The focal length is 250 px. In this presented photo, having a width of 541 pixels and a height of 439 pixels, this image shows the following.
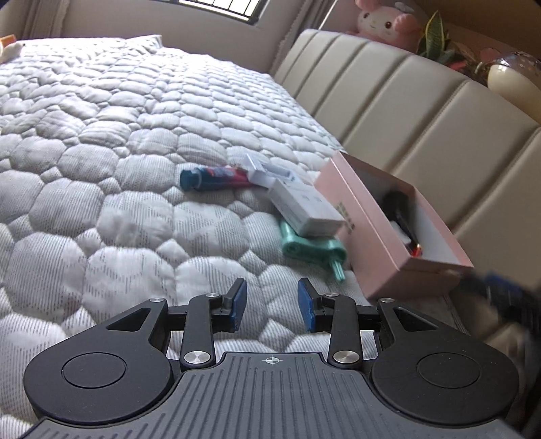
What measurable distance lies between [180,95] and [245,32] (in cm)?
164.2

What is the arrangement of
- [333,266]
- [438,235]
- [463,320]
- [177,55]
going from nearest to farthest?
[333,266] < [463,320] < [438,235] < [177,55]

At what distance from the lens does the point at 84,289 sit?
5.21 inches

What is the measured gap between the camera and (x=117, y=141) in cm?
26.2

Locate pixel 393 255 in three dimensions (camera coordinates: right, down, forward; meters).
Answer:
(0.118, 0.032, 0.222)

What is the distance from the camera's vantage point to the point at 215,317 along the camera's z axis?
9.3 cm

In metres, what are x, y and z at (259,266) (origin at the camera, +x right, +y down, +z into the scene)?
(-0.010, 0.039, 0.221)

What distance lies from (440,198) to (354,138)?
28.4 cm

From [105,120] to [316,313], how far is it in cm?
36.7

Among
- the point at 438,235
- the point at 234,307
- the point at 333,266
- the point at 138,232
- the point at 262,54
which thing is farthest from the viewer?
the point at 262,54

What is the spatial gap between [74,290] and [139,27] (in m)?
2.07

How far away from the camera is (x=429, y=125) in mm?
405

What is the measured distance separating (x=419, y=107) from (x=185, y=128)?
1.503ft

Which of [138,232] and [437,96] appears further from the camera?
[437,96]

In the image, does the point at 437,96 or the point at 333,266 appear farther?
the point at 437,96

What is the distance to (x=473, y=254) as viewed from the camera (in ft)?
0.99

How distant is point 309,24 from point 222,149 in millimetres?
1771

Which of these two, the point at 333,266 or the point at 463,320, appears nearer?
the point at 333,266

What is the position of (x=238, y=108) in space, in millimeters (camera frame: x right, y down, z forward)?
(-72, -255, 520)

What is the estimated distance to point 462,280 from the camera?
29.8 centimetres

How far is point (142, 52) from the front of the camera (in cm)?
62.6

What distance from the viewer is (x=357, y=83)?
0.60 metres

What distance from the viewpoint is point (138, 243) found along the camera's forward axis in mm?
182
